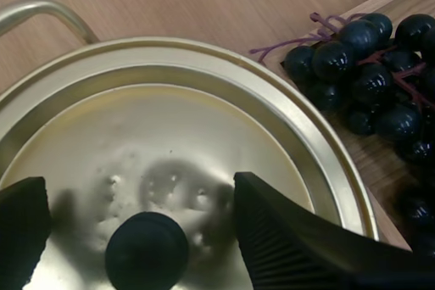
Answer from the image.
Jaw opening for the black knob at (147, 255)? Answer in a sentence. From the image, the width of the black knob at (147, 255) is estimated at 1.0 in.
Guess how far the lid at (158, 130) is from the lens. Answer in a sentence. In this image, the depth of the lid at (158, 130) is roughly 5.4 in.
